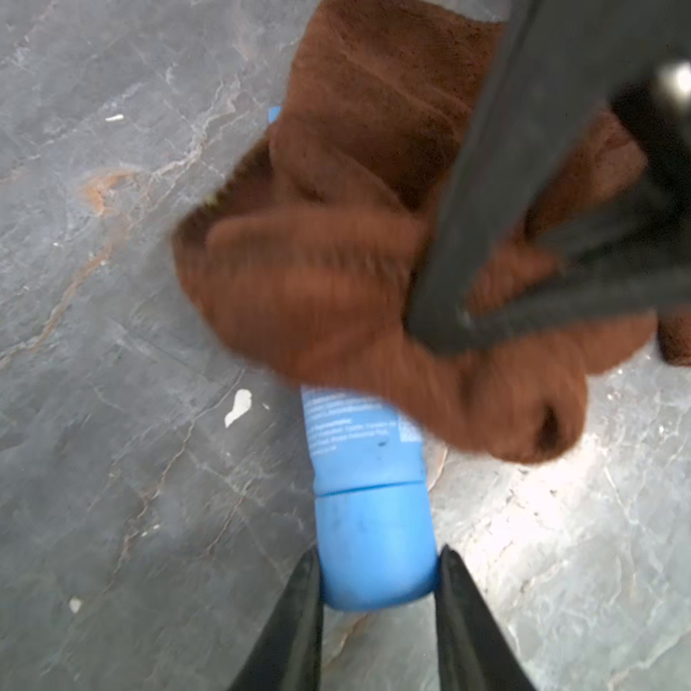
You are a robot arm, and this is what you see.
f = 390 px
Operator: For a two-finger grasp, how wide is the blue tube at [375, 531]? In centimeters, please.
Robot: 2.6 centimeters
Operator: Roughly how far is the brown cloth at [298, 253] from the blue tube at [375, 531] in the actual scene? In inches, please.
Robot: 2.4 inches
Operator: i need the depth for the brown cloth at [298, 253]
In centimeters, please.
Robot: 8.9 centimeters
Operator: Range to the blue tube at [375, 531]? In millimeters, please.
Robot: 83 millimeters
